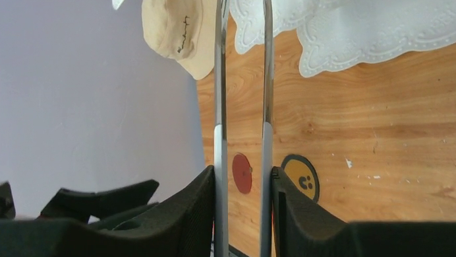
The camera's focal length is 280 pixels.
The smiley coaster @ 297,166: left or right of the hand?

Right.

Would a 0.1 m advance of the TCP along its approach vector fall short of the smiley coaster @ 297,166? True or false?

True.

